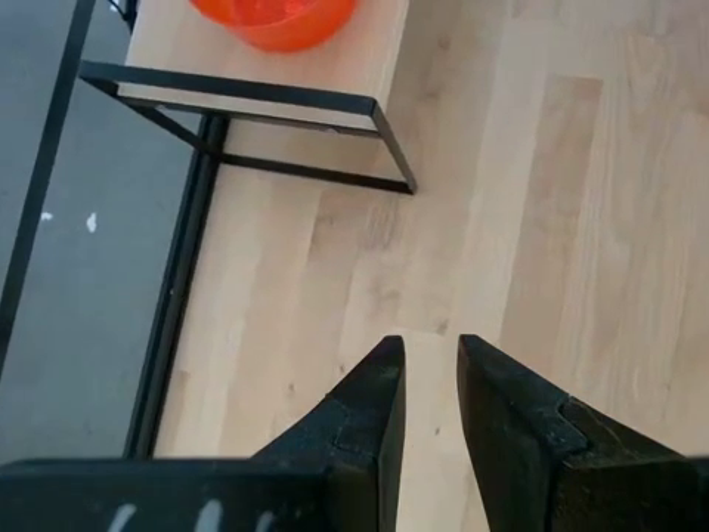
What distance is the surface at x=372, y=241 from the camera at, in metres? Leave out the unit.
0.448
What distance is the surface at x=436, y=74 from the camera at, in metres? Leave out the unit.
0.453
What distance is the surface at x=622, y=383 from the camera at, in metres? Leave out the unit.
0.380
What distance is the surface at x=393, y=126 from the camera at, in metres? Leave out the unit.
0.457
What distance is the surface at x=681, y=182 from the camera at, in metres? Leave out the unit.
0.386
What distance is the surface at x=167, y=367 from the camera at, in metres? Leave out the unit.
0.480
